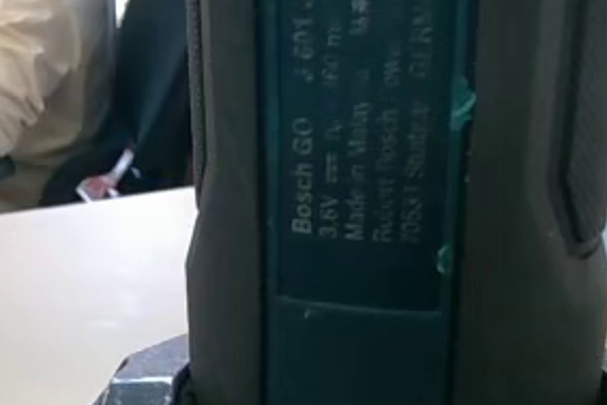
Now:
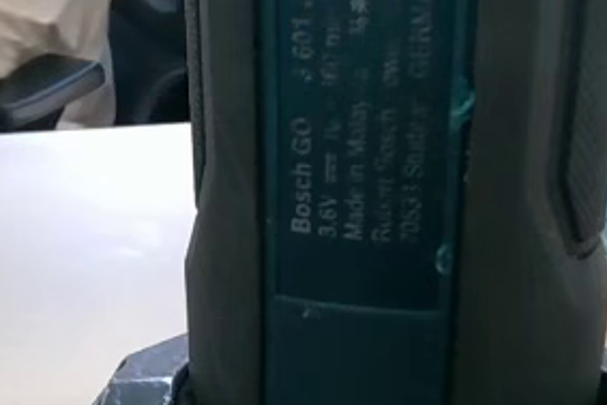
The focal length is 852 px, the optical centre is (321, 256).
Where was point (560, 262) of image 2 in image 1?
on the gripper
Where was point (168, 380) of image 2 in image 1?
on the gripper
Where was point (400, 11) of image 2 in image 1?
on the gripper
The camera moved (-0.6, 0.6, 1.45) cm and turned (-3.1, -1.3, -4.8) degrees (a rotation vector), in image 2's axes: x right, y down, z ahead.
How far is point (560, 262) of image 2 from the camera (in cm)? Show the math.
In image 1: it moves with the camera, so can't triangulate
Depth ≈ 6.4 cm
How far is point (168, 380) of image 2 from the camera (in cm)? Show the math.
In image 1: it moves with the camera, so can't triangulate
Depth ≈ 7.7 cm
